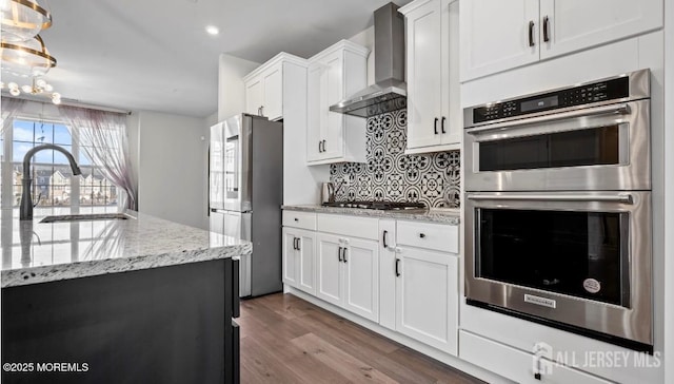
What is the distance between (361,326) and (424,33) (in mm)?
2270

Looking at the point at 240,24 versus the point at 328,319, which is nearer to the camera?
the point at 328,319

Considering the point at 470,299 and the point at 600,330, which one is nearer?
the point at 600,330

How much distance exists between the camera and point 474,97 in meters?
1.87

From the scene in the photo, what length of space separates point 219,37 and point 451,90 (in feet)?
8.48

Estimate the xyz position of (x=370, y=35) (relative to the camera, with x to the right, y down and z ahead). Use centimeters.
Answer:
(33, -158, 336)

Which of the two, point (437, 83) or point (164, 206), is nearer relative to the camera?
point (437, 83)

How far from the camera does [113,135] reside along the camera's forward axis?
6.48 metres

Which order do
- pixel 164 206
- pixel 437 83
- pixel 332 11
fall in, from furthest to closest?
pixel 164 206, pixel 332 11, pixel 437 83

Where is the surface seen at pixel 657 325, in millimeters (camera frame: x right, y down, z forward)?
(1248, 519, 1297)

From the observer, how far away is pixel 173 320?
89 centimetres

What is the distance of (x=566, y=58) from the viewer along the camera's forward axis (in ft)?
5.06

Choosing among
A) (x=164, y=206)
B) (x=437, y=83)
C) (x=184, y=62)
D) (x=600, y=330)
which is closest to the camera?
(x=600, y=330)

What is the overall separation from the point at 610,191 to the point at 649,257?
286 millimetres

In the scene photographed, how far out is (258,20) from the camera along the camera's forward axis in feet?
10.6

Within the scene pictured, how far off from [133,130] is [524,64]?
712cm

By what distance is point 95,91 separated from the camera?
539 centimetres

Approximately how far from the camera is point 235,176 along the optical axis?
3.48 meters

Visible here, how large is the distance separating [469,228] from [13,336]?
1.83 metres

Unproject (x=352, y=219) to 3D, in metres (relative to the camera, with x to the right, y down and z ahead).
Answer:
(0.12, 0.22, 2.62)

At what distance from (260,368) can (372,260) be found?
3.33 feet

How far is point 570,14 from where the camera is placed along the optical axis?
60.0 inches

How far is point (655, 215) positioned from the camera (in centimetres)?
130
